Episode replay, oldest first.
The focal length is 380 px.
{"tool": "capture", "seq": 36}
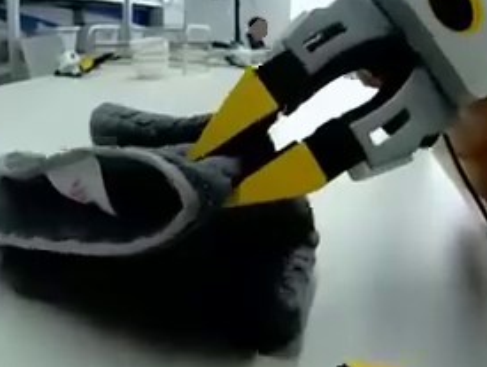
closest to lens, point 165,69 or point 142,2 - Point 165,69.
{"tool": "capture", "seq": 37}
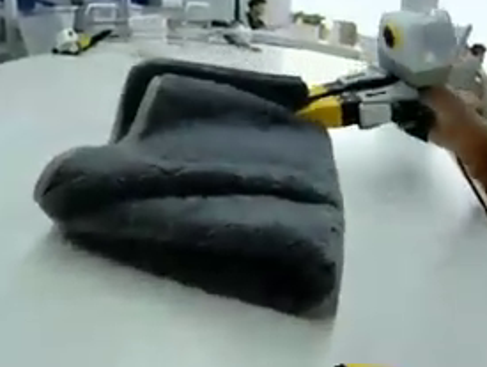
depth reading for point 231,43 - 1710 mm.
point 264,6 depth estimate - 4729 mm.
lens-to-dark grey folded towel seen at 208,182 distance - 223 mm.
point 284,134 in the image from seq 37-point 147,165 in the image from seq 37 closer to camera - Point 147,165 in the image from seq 37.
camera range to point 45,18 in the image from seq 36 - 3087 mm.
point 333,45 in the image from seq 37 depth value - 3171 mm.
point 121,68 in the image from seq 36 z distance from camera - 1411 mm.
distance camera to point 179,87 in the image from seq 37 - 285 mm.
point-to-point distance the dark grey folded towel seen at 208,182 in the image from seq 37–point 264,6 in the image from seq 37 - 5109 mm.
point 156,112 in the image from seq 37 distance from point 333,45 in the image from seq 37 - 3260 mm.
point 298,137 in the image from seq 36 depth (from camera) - 621 mm.
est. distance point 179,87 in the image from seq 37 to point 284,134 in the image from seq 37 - 92 mm.
